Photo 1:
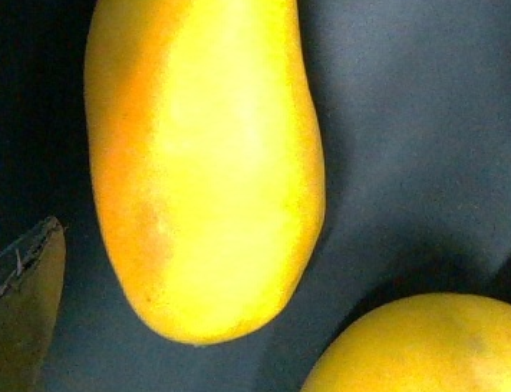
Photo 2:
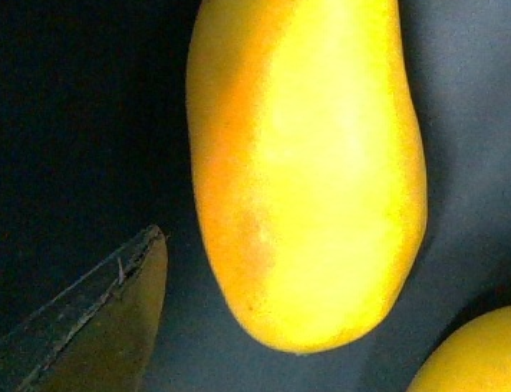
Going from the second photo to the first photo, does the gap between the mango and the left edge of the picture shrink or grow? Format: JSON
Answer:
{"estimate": "shrink"}
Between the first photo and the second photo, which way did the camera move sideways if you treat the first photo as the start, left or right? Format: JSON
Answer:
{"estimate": "left"}
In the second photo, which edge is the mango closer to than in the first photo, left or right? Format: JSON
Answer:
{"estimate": "right"}
